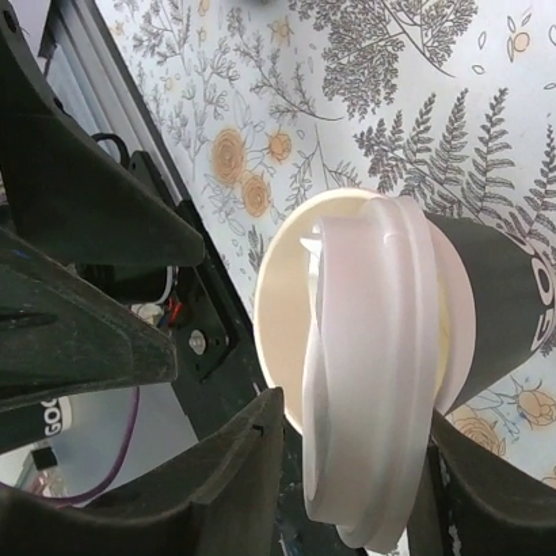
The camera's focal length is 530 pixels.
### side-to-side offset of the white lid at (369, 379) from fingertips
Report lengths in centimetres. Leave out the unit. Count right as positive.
0.6

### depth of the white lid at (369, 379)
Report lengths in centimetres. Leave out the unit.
10.3

